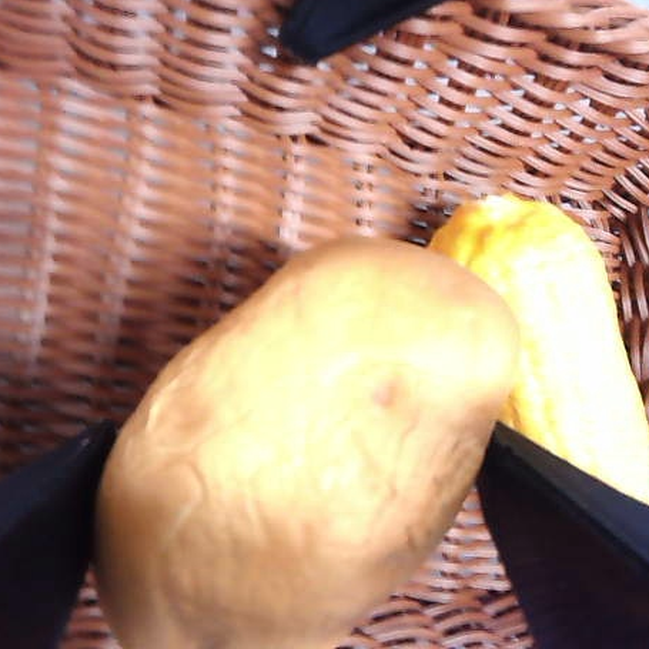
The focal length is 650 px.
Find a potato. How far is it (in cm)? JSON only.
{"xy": [290, 469], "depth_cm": 9.4}
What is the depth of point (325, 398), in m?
0.097
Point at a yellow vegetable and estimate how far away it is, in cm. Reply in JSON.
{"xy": [575, 402], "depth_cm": 16.6}
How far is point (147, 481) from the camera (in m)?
0.099
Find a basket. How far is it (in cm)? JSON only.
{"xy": [80, 153], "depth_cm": 18.1}
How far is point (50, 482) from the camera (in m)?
0.103
